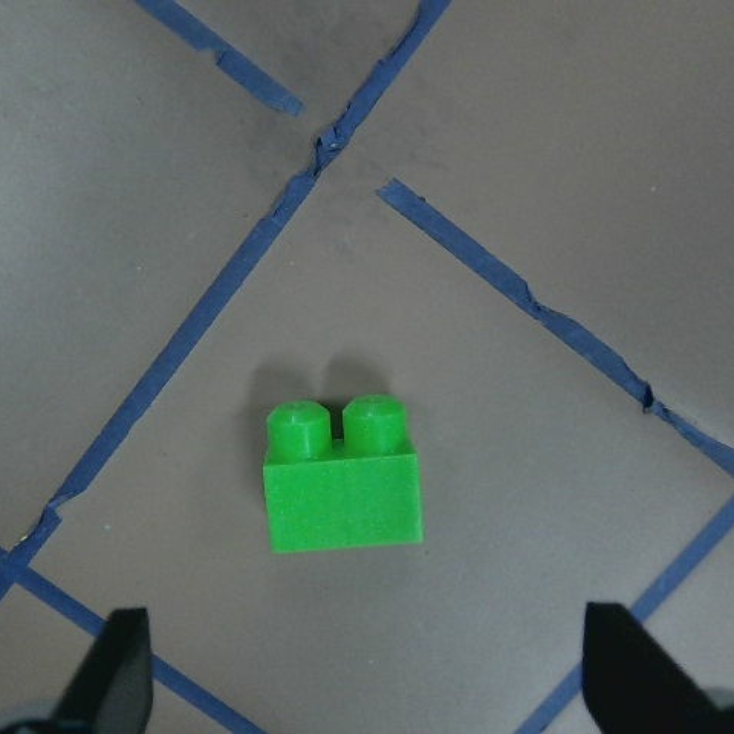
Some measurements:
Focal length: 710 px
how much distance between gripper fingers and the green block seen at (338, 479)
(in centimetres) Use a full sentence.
The distance separating the green block seen at (338, 479) from the fingertips is 10.1 cm.
